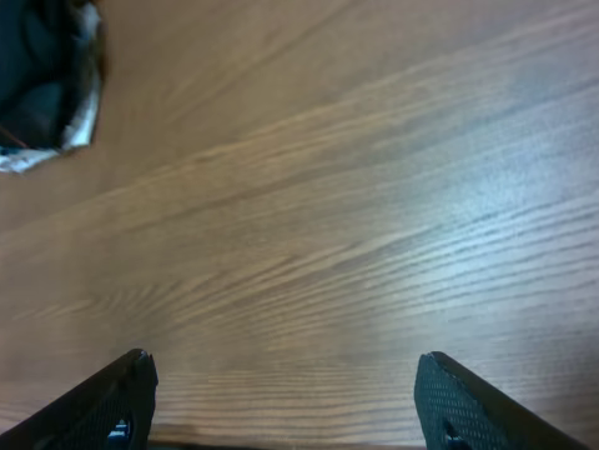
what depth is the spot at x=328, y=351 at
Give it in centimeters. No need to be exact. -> 42
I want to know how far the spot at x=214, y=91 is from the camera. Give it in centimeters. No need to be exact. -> 55
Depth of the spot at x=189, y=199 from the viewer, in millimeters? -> 547
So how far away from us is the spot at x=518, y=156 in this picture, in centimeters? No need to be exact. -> 36
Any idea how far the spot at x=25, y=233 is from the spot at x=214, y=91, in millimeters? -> 500
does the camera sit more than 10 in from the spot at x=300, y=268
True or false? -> true
